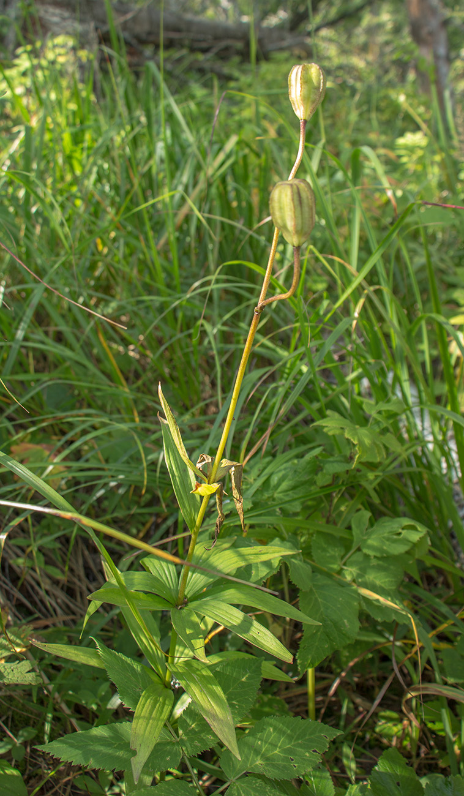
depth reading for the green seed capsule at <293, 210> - 266 mm
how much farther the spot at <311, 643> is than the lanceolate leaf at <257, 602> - 53 mm
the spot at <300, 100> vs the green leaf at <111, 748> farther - the green leaf at <111, 748>
